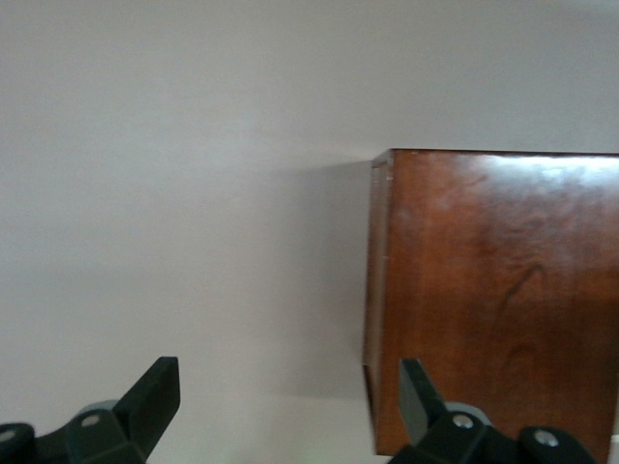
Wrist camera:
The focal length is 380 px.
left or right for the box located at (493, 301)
right
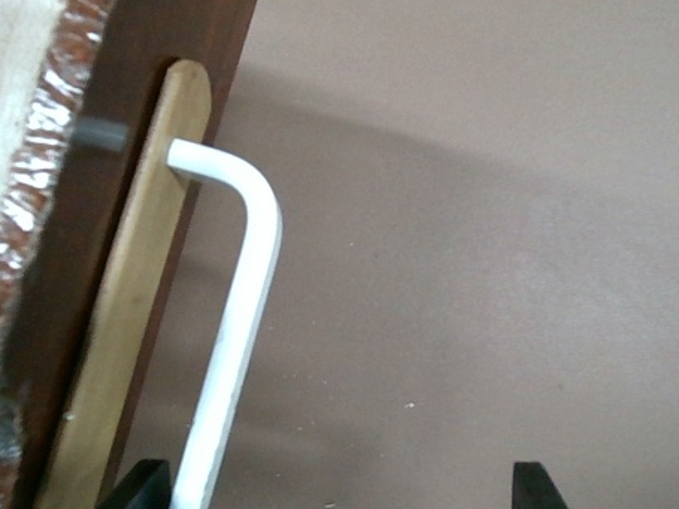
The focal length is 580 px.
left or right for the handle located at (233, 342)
left
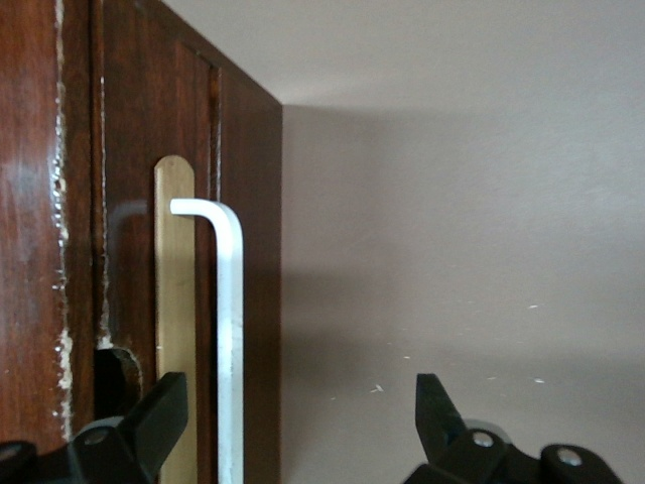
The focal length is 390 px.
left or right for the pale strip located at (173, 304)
left
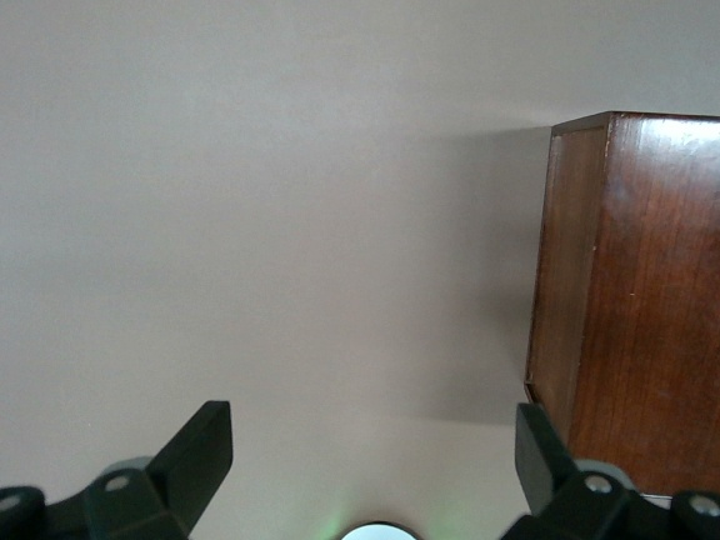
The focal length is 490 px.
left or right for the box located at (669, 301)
right
